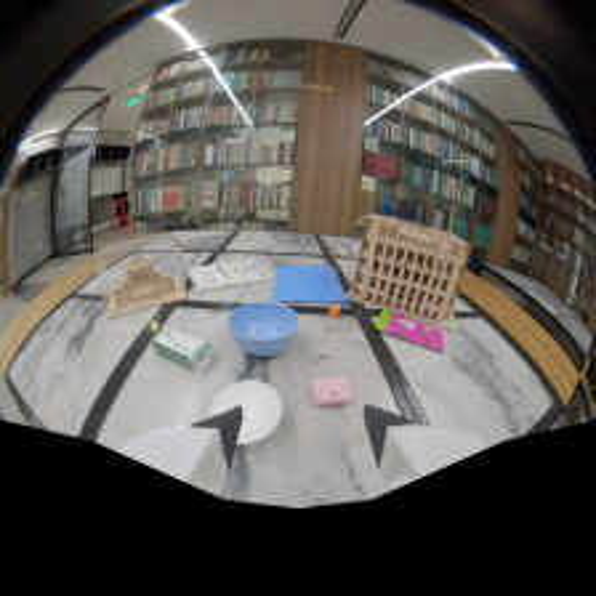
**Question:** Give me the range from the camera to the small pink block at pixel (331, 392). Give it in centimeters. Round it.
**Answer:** 37 centimetres.

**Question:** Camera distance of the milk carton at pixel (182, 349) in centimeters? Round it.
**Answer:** 41 centimetres.

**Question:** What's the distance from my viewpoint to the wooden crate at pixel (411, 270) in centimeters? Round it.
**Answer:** 65 centimetres.

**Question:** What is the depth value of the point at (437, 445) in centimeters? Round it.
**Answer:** 7 centimetres.

